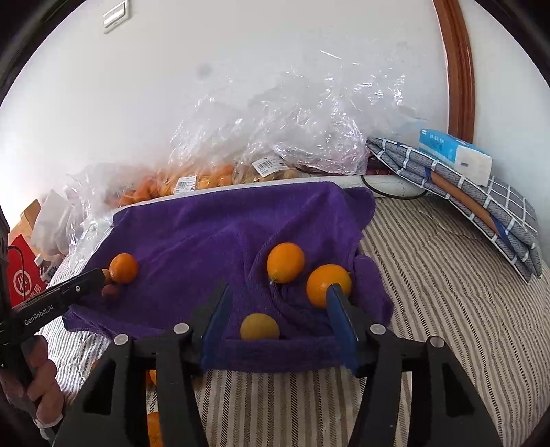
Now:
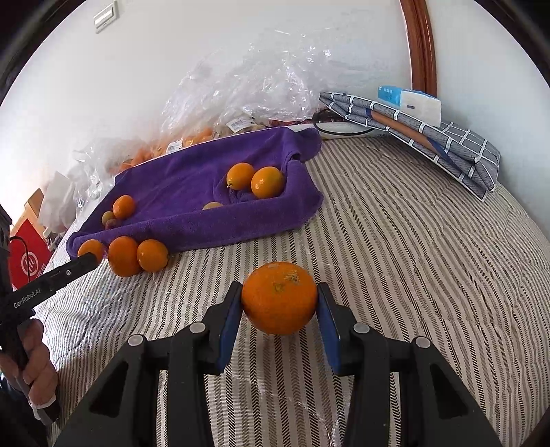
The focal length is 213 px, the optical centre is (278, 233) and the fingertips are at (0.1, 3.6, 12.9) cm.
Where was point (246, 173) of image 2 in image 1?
[296, 264]
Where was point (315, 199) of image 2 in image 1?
[388, 308]
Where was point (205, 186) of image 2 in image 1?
[231, 263]
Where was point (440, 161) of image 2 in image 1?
[497, 241]
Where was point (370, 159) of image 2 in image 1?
[427, 233]
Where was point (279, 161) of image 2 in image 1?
[329, 238]
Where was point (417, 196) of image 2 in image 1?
[479, 292]
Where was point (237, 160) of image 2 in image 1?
[271, 226]
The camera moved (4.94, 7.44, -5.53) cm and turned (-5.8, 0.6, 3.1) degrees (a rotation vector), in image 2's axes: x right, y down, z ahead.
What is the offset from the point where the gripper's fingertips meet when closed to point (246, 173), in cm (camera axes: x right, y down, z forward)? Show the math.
In image 1: (296, 264)
Lens distortion: small
Without the rotation = (296, 264) rotated by (5.8, -0.6, -3.1) degrees = (295, 241)
Shift in y = 241 - 173 = 68 px
Pixels from centre = 241 - 233 = 8 px
Depth = (focal length · move down - pixels from centre · move ahead) / shift = (213 · 7.44 - 8 · (-5.53)) / 68 = (1584.72 - (-44.24)) / 68 = 1628.96 / 68 = 24.0 cm
Right of the camera ≈ -3.7 cm
Down from the camera ≈ -7.1 cm
Offset = (right, down, depth) - fingertips = (-3.7, -7.1, 24.0) - (0.1, 3.6, 12.9) = (-3.8, -10.7, 11.1) cm
Would the fingertips close on that exact spot? no
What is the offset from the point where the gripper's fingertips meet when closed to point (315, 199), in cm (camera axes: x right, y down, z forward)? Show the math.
In image 1: (388, 308)
Lens distortion: too large to triangulate
Depth ≈ 20.0 cm
Right of the camera = (x - centre x) · depth / focal length = (315 - 278) · 20.0 / 213 = 3.5 cm
Down from the camera = (y - centre y) · depth / focal length = (199 - 233) · 20.0 / 213 = -3.2 cm
Offset = (right, down, depth) - fingertips = (3.5, -3.2, 20.0) - (0.1, 3.6, 12.9) = (3.4, -6.8, 7.1) cm
Would the fingertips close on that exact spot? no
